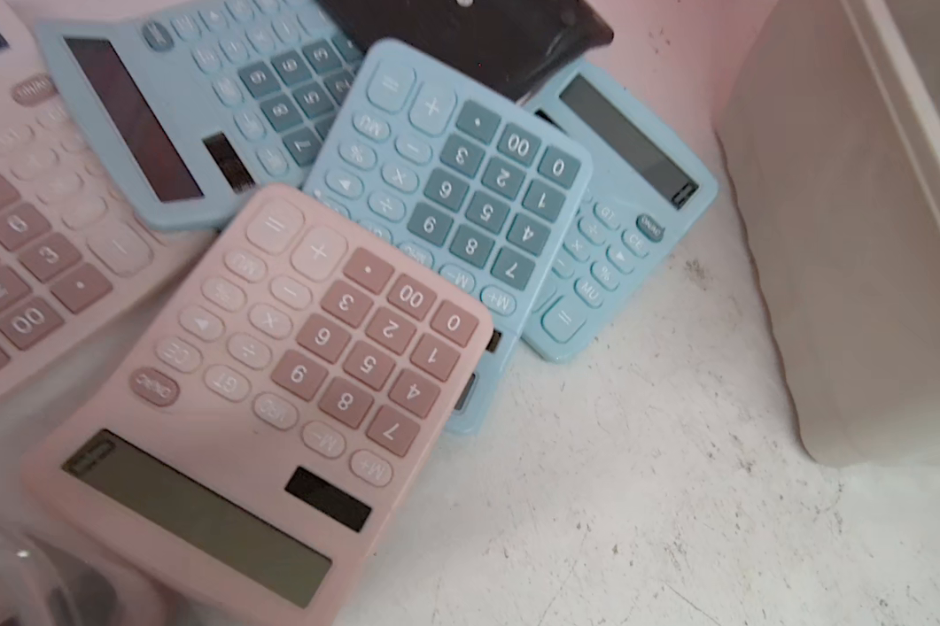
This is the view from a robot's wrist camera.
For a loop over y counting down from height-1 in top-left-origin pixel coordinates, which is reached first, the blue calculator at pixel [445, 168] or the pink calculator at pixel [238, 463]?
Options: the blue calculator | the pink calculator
the pink calculator
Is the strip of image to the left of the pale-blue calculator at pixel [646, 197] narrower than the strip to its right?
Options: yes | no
no
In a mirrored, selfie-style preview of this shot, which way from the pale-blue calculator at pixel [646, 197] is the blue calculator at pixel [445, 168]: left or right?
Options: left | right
right
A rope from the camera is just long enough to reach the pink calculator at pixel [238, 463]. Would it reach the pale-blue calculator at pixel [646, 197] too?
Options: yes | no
no
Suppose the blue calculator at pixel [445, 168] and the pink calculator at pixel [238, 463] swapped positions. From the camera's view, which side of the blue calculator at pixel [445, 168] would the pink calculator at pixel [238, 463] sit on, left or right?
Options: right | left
right
